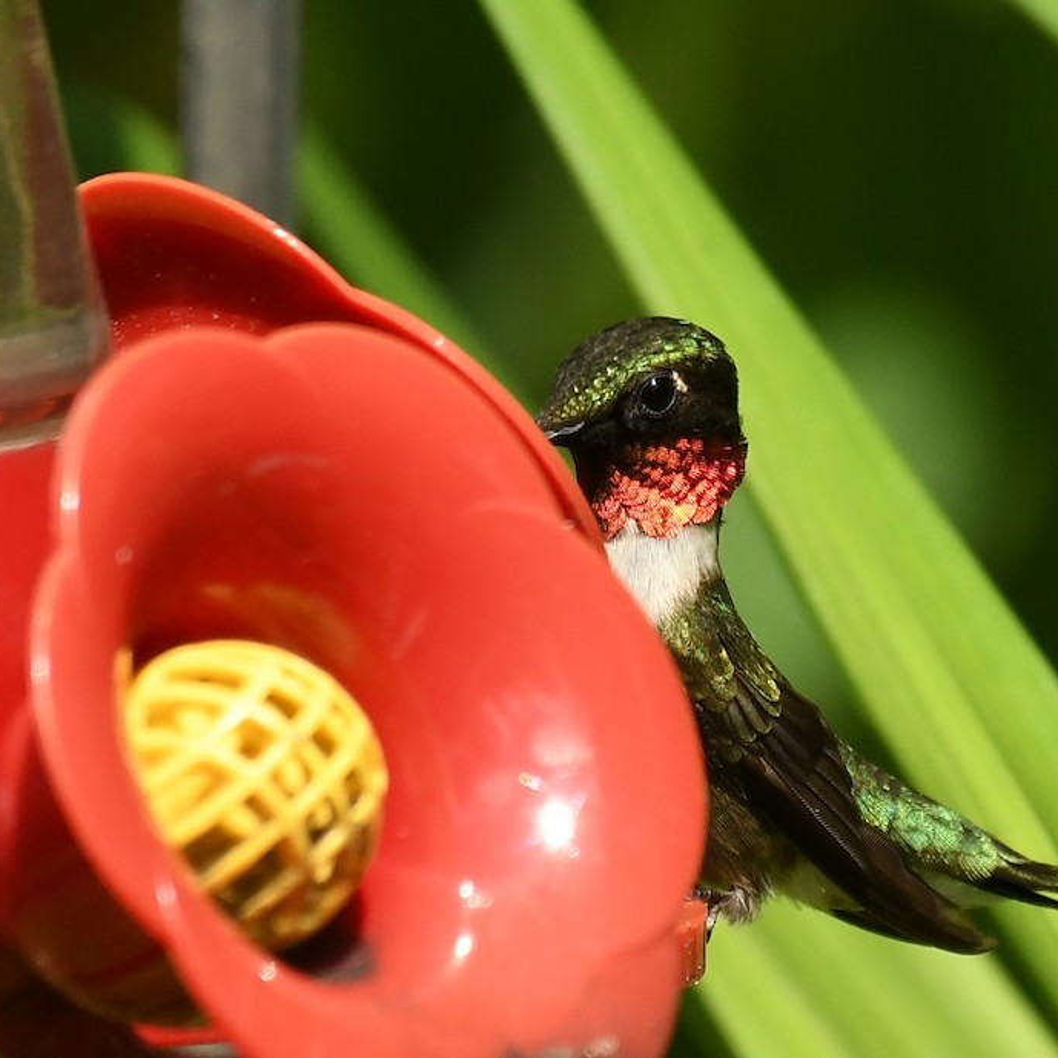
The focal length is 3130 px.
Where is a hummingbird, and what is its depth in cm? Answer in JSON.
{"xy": [737, 693], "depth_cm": 27.0}
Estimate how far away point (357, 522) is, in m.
0.18
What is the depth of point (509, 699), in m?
0.19
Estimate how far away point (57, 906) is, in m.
0.17
